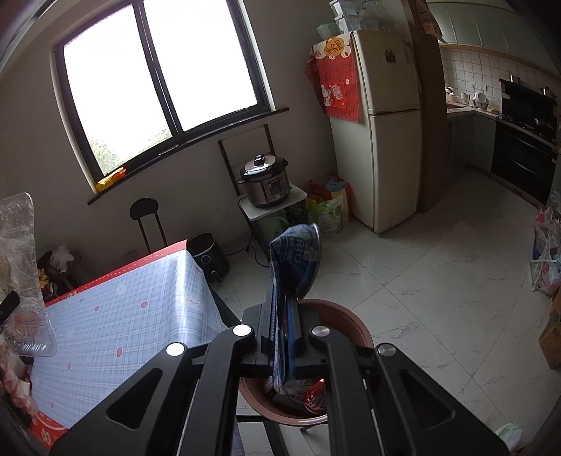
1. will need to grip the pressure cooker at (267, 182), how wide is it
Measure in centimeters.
28.2 cm
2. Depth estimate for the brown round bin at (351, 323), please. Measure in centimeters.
37.8 cm
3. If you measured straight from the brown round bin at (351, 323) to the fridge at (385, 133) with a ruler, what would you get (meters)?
1.111 m
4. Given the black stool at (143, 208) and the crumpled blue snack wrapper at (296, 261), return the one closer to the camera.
The crumpled blue snack wrapper
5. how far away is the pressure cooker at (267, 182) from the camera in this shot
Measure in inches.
46.5 in
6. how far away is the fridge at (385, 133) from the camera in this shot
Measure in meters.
1.045 m
